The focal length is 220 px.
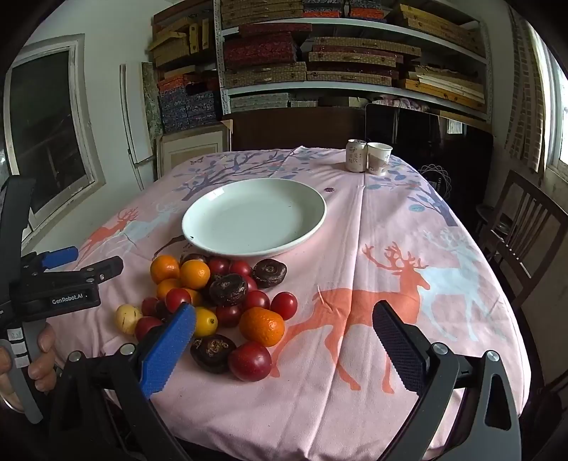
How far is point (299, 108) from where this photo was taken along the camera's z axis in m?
1.182

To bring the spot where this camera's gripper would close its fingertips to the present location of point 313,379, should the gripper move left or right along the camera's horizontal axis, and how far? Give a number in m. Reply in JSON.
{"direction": "right", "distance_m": 0.024}

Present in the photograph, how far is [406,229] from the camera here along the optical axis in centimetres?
35.0

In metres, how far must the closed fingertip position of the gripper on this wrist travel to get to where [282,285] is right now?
0.152

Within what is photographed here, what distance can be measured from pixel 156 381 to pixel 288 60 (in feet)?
4.742

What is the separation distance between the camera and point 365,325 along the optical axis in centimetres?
21.7

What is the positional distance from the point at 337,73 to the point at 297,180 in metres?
1.012

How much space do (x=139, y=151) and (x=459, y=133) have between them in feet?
7.342

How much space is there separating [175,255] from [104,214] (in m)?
1.260

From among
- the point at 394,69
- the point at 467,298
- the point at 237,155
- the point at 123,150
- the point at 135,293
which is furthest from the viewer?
the point at 123,150

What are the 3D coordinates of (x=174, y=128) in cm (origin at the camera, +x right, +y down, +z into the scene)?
(-89.9, -92.1, 143.2)

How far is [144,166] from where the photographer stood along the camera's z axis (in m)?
1.374

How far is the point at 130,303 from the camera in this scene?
0.254 metres

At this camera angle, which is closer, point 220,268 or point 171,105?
point 220,268

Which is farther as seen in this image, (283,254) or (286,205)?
(286,205)

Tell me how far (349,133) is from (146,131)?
1.493 m

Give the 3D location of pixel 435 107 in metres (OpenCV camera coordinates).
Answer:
(1.024, -0.925, 1.024)

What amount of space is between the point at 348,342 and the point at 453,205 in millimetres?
1473

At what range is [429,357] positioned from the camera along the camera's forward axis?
0.061 metres

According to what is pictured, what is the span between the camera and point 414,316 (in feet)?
0.715

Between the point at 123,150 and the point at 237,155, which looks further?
the point at 123,150

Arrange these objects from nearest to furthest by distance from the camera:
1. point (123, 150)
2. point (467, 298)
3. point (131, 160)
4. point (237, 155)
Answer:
point (467, 298)
point (237, 155)
point (123, 150)
point (131, 160)

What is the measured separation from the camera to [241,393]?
16.1 cm

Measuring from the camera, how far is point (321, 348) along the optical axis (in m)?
0.201

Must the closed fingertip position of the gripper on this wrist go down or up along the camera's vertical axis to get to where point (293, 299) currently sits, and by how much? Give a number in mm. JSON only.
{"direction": "down", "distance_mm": 25}

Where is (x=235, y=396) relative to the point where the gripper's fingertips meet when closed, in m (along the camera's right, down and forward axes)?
(-0.047, 0.103, 0.029)

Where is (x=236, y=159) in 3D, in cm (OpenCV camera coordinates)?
(-18.0, -30.3, 74.6)
